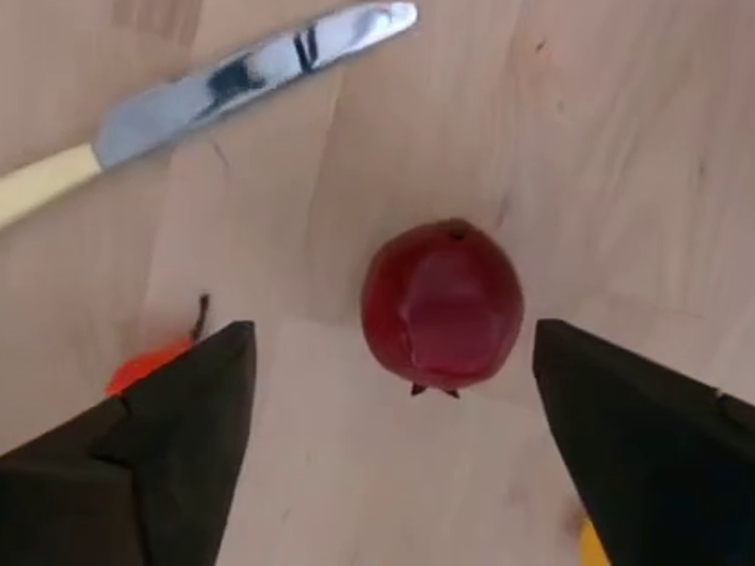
Input: If the picture were reflected across its vertical centre line, is the dark red ball @ (441, 306) then to the right or left of the cream-handled knife @ (82, 150)?
A. left B. right
Output: A. left
Input: To wedge a folded napkin into the gap between the cream-handled knife @ (82, 150) and the dark red ball @ (441, 306), which side of the cream-handled knife @ (82, 150) should it go against, from the camera's view: left or right?
A. right B. left
Output: A. right
